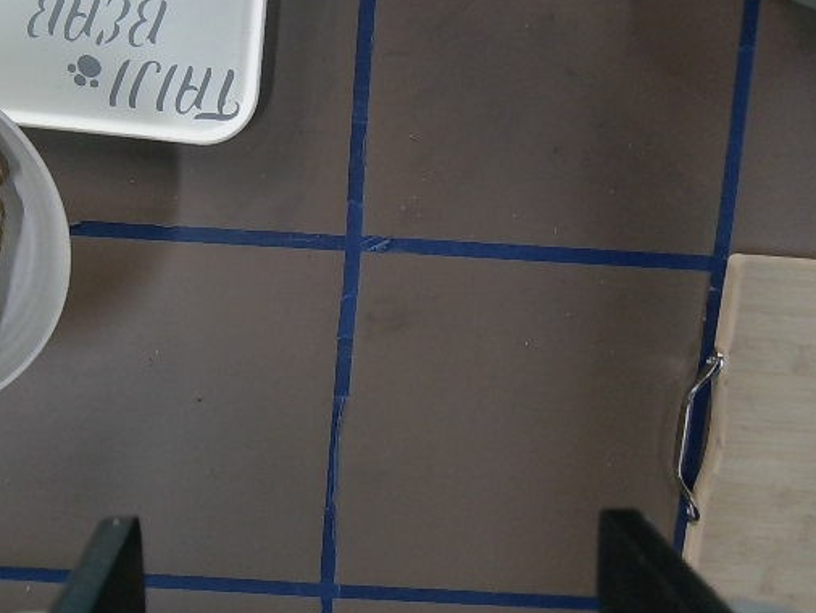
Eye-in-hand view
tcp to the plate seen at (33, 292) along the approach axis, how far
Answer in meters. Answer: The plate seen at (33, 292) is 0.279 meters ahead.
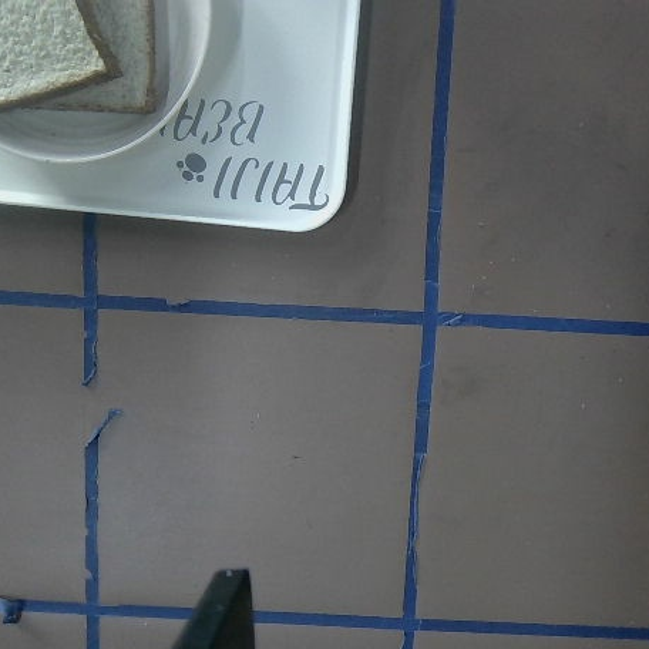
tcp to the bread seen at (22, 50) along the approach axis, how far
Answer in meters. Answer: The bread seen at (22, 50) is 0.288 meters ahead.
